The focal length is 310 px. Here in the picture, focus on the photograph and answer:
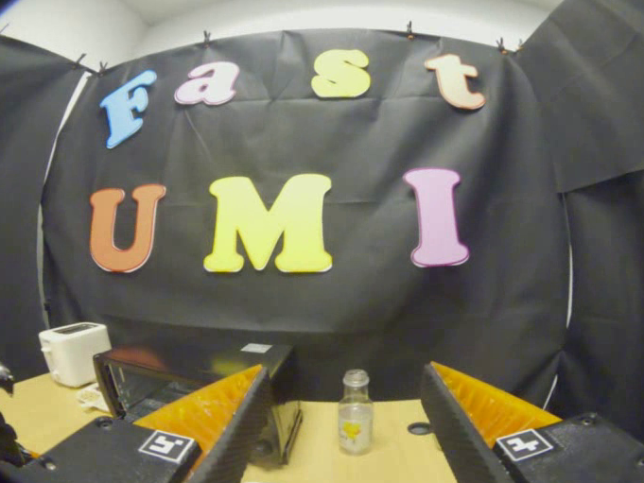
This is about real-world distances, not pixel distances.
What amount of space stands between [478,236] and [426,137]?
0.363 metres

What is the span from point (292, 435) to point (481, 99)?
46.49 inches

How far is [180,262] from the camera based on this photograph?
0.804 meters

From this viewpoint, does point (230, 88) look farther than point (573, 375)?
Yes

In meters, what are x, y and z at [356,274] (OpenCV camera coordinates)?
(0.090, 0.097, 0.778)

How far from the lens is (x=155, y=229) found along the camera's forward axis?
32.32 inches

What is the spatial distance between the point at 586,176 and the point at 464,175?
0.386 metres

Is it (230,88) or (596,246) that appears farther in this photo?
(230,88)

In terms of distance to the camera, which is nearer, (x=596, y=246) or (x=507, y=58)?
(x=596, y=246)

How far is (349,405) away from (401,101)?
929 mm

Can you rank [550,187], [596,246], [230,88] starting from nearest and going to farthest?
[596,246]
[550,187]
[230,88]

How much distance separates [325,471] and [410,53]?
1.368 metres

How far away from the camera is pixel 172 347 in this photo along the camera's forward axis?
51.9 cm

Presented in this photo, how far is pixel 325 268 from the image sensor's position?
2.580ft

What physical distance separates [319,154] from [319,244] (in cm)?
29.3

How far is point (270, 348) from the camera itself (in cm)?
57.7

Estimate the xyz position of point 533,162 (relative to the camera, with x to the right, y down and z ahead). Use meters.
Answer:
(0.659, -0.293, 0.756)

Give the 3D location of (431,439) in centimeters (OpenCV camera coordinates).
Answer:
(20.6, 43.3, 44.0)

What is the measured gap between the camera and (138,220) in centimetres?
81.6

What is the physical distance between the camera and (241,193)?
0.827 metres

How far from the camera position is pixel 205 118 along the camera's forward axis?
34.39 inches

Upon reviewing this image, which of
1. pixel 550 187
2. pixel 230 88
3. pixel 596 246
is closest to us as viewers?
pixel 596 246

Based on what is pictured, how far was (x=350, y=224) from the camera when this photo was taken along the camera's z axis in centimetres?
80.0
